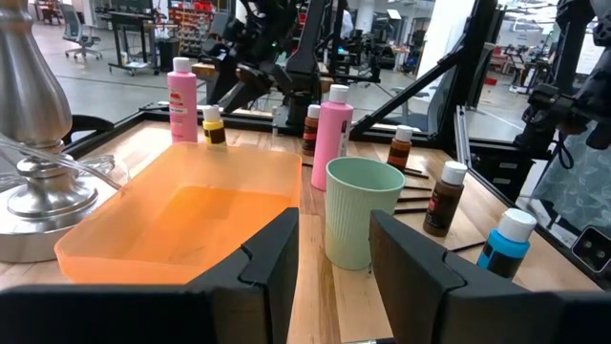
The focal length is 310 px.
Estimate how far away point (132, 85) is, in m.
3.666
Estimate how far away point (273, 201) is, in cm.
49.0
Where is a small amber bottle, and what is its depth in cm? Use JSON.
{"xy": [402, 141], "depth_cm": 54.6}
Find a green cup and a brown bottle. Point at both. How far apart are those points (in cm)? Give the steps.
Green cup: pixel (372, 191), depth ~ 30.6 cm
Brown bottle: pixel (449, 186), depth ~ 45.4 cm
Difference in the image plane ~ 14.4 cm
Depth difference = 45.4 - 30.6 = 14.8 cm
Distance = sqrt(difference in the image plane**2 + depth difference**2) = sqrt(14.4**2 + 14.8**2) = 20.6 cm
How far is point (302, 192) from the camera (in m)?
0.547
